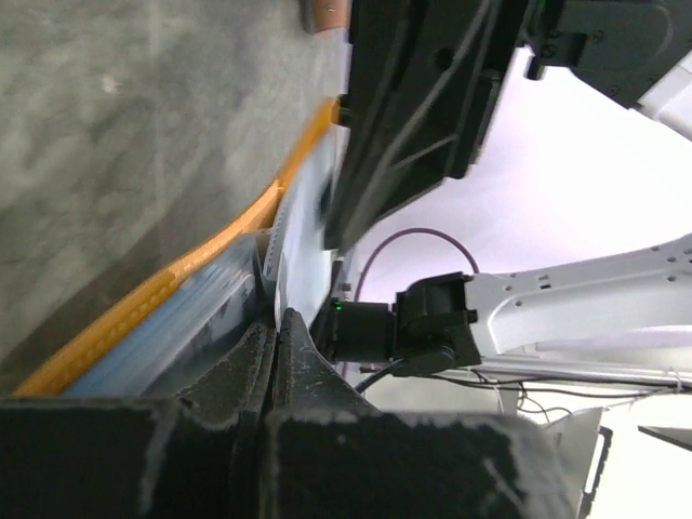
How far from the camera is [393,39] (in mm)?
180

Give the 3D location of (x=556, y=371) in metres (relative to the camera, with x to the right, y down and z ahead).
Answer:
(0.339, 0.182, 0.788)

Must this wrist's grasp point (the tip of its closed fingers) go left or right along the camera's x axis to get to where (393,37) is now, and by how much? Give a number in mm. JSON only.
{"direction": "right", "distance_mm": 38}

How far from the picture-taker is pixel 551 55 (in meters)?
0.254

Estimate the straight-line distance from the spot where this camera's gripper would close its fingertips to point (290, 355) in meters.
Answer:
0.048

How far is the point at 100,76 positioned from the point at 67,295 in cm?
6.9

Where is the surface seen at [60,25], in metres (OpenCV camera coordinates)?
(-0.079, -0.065, 0.122)

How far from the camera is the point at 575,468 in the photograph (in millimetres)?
708

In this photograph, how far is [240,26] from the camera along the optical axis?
25.4 cm

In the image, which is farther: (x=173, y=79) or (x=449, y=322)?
(x=449, y=322)

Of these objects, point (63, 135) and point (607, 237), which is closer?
point (63, 135)

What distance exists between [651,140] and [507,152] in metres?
0.169

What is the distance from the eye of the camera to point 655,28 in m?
0.239

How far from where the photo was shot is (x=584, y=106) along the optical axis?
0.618 meters

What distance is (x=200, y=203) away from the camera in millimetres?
209

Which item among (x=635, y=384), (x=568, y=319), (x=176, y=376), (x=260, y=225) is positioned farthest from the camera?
(x=635, y=384)

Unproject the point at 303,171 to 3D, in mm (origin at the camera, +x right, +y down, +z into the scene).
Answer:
(-14, -28, 150)

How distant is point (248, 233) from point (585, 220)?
0.667 metres

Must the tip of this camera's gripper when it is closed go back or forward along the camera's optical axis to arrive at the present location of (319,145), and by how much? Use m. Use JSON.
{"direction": "forward", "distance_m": 0.022}

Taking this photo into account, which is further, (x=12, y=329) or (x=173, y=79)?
(x=173, y=79)

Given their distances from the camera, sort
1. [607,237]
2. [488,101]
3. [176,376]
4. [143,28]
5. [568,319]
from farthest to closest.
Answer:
[607,237], [568,319], [488,101], [143,28], [176,376]

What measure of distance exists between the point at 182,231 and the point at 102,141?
0.059 meters

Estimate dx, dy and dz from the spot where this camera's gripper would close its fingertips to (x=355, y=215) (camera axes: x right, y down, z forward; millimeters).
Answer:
(23, -35, 32)

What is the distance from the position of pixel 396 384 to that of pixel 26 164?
1051 millimetres

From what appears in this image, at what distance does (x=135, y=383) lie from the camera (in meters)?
0.098

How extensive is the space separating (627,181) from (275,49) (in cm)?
53.8

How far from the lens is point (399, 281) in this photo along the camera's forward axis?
786mm
